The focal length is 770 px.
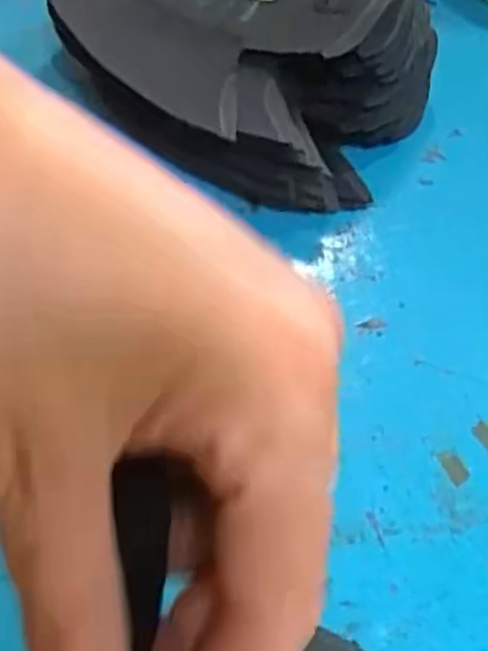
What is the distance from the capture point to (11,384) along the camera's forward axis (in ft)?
0.40

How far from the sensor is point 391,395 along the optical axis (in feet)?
1.07

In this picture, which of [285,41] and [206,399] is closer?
[206,399]

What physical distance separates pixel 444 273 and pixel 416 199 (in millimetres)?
52

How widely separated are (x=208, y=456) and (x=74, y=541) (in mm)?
27

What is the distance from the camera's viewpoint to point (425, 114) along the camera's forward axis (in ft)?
1.42

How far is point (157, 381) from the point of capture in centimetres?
12.1

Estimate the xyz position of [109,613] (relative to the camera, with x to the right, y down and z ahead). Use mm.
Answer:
(-22, 48, 134)

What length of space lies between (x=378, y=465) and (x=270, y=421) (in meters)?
0.20

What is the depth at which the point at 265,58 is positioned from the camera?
14.89 inches

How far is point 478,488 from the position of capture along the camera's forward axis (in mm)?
303

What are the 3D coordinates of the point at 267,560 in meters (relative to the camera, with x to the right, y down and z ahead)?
(0.004, 0.038, 0.127)

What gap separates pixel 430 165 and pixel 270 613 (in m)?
0.34

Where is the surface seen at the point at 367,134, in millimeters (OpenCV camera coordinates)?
(67, -103, 406)

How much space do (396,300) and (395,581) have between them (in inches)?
5.21

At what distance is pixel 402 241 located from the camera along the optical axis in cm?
38.4

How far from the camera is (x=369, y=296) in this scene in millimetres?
362

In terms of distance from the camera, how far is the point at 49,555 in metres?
0.13

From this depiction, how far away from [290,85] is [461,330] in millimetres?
151

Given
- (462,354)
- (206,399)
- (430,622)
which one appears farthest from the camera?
(462,354)

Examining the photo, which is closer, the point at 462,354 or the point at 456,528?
the point at 456,528

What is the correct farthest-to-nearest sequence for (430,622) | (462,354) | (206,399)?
1. (462,354)
2. (430,622)
3. (206,399)
